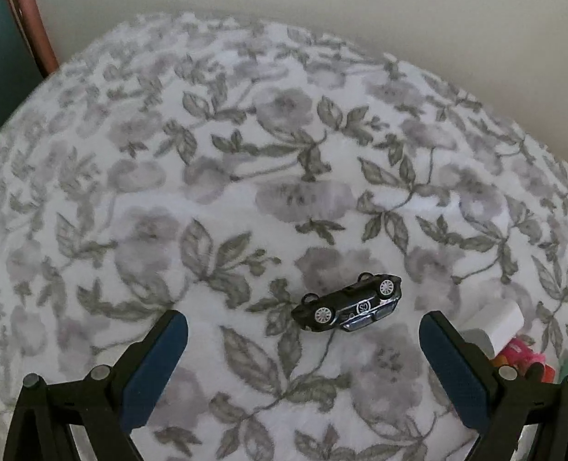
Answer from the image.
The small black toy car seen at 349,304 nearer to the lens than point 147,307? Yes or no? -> Yes
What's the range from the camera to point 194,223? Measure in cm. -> ~21.7 centimeters
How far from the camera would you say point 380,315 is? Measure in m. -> ~0.170 meters
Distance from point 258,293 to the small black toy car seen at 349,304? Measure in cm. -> ~6.6 centimeters
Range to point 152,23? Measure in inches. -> ~15.9 inches
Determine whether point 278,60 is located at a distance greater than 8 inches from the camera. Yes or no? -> Yes
